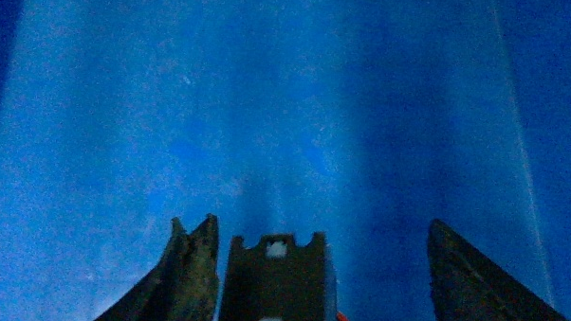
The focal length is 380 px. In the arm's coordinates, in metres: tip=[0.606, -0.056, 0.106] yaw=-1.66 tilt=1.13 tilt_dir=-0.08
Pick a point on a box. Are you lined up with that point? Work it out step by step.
Box: at (274, 54)
Spot straight below the gripper: (319, 244)
Offset right in the image ~ -0.022 m
Offset up in the image ~ 0.153 m
Image right, in the arm's axes = (cos(yaw), sin(yaw)) = (cos(-1.66), sin(-1.66)) = (-0.089, -0.996)
Image up, in the arm's axes = (-sin(yaw), cos(yaw)) = (0.996, -0.089)
Move = offset right * image right + offset up * image up = -0.022 * (-0.089, -0.996) + 0.153 * (0.996, -0.089) = (0.154, 0.008) m
Target = tip + move = (0.606, -0.056) + (0.154, 0.008) = (0.760, -0.048) m
Length of the move = sqrt(0.154**2 + 0.008**2) = 0.154 m
Lined up (within 0.02 m)? 0.154 >= 0.02, so no
